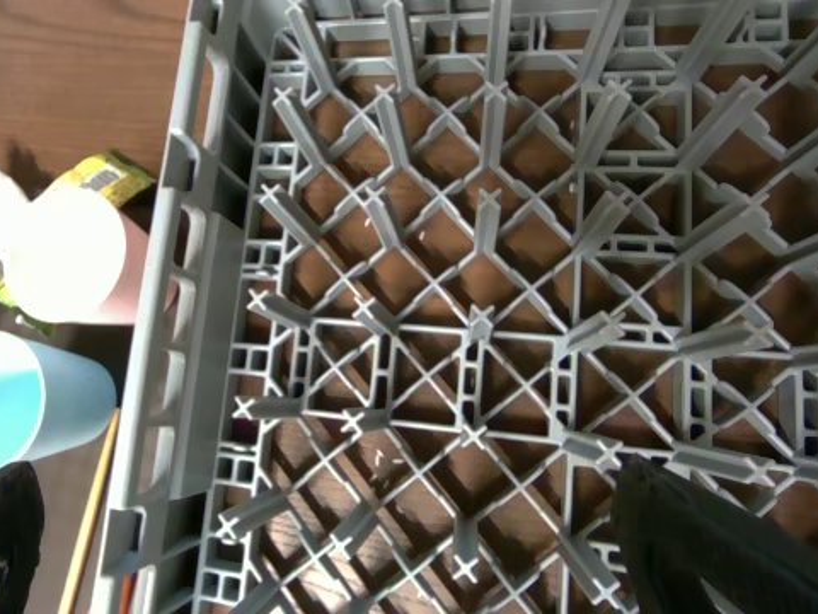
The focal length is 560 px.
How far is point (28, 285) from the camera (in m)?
0.306
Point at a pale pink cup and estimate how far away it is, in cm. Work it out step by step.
Position in the image: (74, 263)
Endpoints: (65, 321), (86, 189)
Size in pixels = √((86 - 65)² + (321 - 189)²) = 134 px
Actual size ≈ 7.4 cm
Distance from the camera = focal length · actual size / size in pixels = 560 · 7.4 / 134 = 30.9 cm
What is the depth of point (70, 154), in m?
0.425
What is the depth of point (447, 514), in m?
0.313
